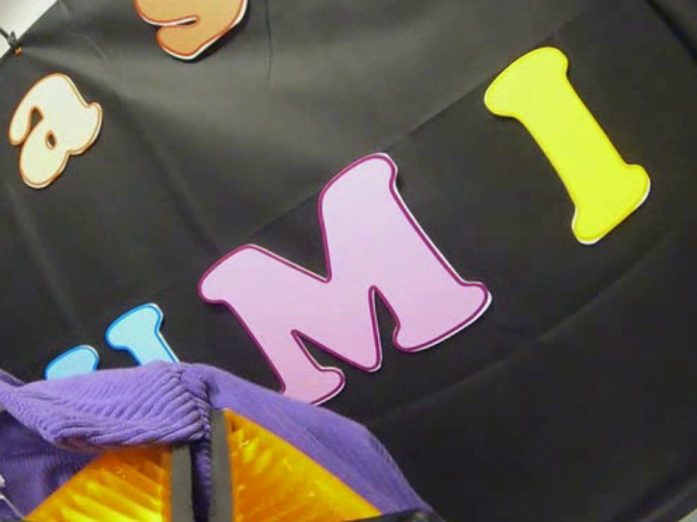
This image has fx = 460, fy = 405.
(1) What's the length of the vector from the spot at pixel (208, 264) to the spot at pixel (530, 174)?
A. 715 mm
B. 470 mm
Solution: B
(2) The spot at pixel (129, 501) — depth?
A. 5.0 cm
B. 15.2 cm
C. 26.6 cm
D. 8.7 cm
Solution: D
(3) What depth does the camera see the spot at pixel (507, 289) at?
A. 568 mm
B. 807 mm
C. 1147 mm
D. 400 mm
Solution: A
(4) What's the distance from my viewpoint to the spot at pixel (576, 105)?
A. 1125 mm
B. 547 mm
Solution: B
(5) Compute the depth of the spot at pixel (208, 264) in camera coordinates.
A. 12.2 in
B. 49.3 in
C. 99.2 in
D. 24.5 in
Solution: D
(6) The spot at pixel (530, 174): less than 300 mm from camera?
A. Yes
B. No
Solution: B
